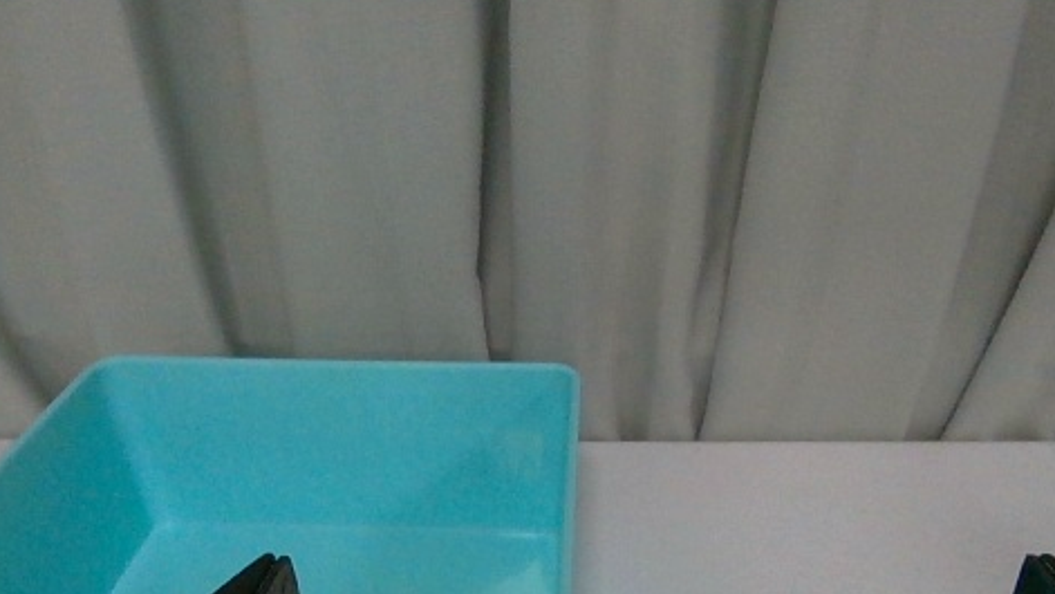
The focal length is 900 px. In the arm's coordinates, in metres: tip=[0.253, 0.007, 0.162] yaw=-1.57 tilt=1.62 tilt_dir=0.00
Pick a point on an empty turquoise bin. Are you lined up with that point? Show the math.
Empty turquoise bin: at (341, 368)
Going straight down, the gripper lands: below the image
Error right in the image ≈ -0.110 m
Error up in the image ≈ 0.305 m
Image right, in the arm's axes = (cos(yaw), sin(yaw)) = (cos(-1.57), sin(-1.57)) = (0.001, -1.000)
Image up, in the arm's axes = (-sin(yaw), cos(yaw)) = (1.000, 0.001)
Move = error right · image right + error up · image up = -0.110 · (0.001, -1.000) + 0.305 · (1.000, 0.001) = (0.305, 0.110) m
Target = tip + move = (0.253, 0.007) + (0.305, 0.110) = (0.558, 0.117) m
Distance to move = √(0.305² + 0.110²) = 0.324 m
Lined up (within 0.02 m)? 0.324 ≥ 0.02, so no
